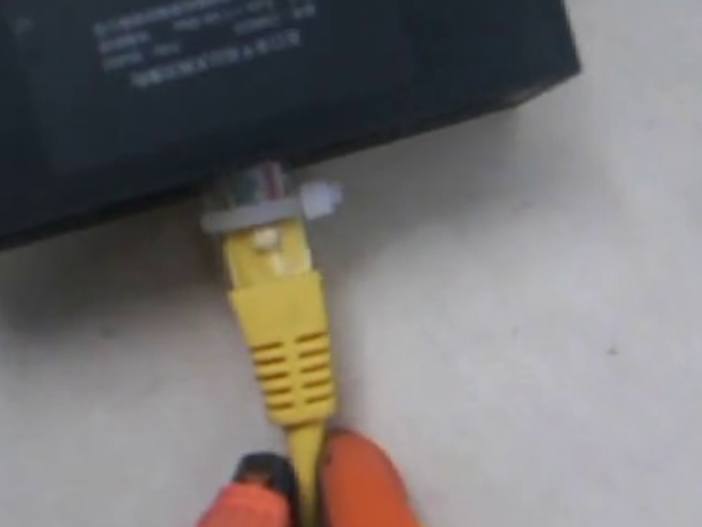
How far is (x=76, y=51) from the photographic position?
0.100m

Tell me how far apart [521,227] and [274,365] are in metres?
0.043

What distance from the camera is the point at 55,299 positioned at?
125 mm

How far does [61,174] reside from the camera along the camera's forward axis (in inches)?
3.93

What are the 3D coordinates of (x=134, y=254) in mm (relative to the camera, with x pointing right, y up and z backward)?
(-30, 1, -126)

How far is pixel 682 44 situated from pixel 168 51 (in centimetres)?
7.7

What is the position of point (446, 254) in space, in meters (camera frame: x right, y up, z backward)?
(0.013, 0.001, -0.132)

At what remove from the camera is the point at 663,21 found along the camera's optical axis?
5.41 inches

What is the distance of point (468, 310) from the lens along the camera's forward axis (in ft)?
0.433

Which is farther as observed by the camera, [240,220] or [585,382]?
[585,382]

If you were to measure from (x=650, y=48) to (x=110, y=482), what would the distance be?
3.83 inches

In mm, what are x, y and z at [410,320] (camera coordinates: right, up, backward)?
(8, -8, -131)

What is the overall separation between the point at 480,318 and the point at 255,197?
0.041 meters

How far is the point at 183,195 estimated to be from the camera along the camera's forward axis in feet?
0.375

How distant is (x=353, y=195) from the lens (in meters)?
0.131

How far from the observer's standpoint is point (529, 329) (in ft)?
0.436

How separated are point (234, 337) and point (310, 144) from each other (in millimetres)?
35

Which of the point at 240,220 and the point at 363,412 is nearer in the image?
the point at 240,220

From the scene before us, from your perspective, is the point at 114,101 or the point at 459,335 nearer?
the point at 114,101

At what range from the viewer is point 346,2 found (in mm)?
105
